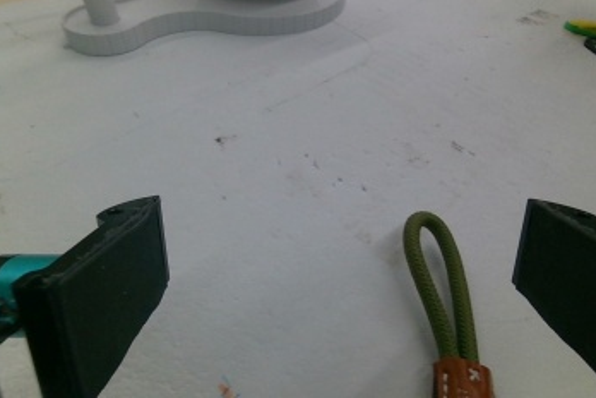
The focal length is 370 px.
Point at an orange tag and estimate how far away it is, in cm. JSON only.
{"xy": [463, 378], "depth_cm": 13.3}
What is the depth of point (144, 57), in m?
0.271
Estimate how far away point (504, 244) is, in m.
0.189
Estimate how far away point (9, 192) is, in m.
0.186
